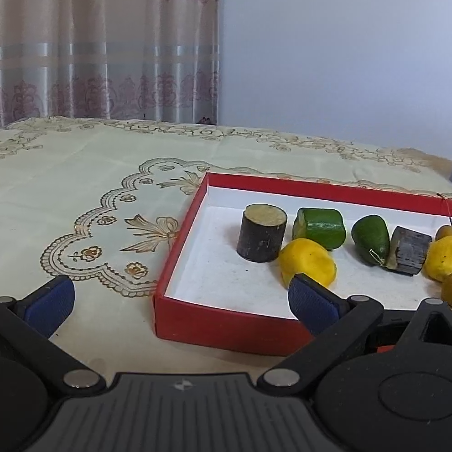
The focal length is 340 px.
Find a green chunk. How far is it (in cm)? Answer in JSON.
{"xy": [368, 233], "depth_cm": 25.0}
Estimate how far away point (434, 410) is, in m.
0.040
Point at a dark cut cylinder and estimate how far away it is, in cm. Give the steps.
Position in the image: (262, 220)
Edges: (256, 262), (267, 204)
Size in pixels = √((267 - 256)² + (262 - 204)²) = 59 px
Real size ≈ 4.6 cm
Depth = focal length × real size / size in pixels = 340 × 4.6 / 59 = 26.5 cm
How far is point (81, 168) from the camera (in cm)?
44.5
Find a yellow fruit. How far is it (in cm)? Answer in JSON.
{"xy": [303, 256], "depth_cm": 22.1}
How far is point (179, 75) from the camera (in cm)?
127.0
